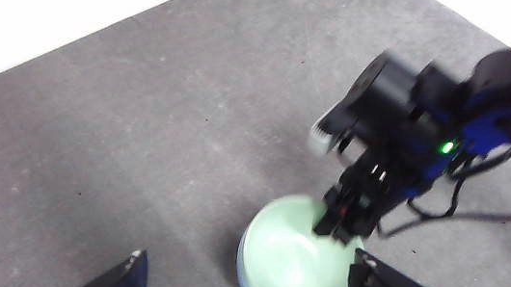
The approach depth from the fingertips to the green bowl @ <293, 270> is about 12.8 in.
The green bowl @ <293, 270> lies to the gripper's right.
